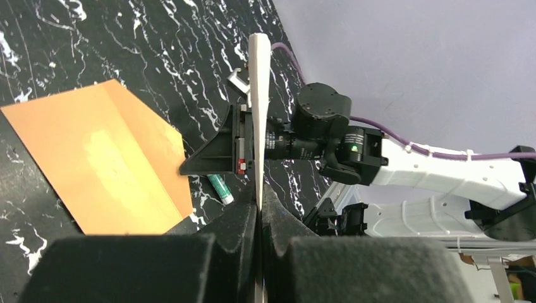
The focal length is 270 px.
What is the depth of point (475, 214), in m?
0.412
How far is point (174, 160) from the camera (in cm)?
42.8
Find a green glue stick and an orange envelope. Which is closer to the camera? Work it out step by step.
Green glue stick: pixel (222, 189), depth ≈ 46.7 cm
Orange envelope: pixel (105, 148), depth ≈ 35.5 cm
Comparison: 35.5 < 46.7
Answer: orange envelope
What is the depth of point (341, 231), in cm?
61.8
